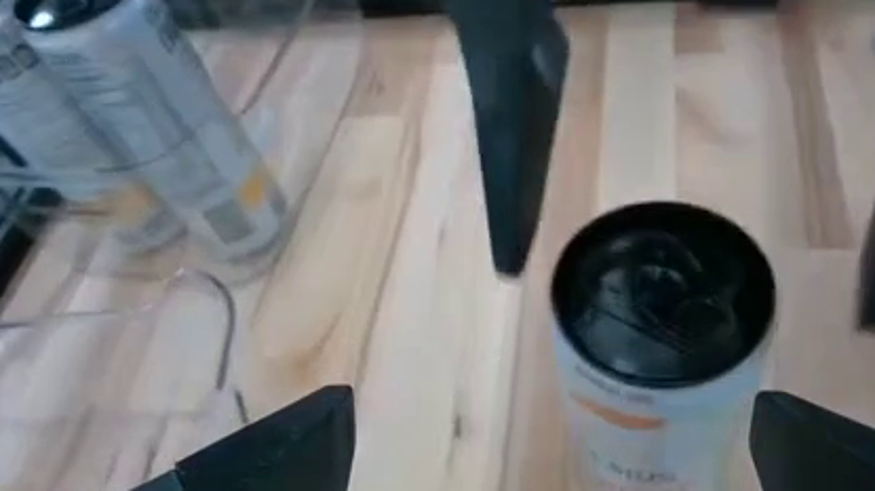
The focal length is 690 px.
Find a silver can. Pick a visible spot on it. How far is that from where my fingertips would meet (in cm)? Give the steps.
Where the fingertips would meet: at (558, 423), depth ≈ 11.0 cm
Silver can: at (102, 32), depth ≈ 27.7 cm
Ahead = object depth - fingertip depth = 27.7 - 11.0 = 16.7 cm
Right of the fingertips ≈ -17.1 cm
Down from the fingertips ≈ -13.0 cm
Straight-line distance = sqrt(ahead^2 + right^2 + down^2) = sqrt(16.7^2 + (-17.1)^2 + (-13.0)^2) = 27.2 cm
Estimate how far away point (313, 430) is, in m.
0.088
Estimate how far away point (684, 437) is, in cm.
17.2
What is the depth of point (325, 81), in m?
0.484
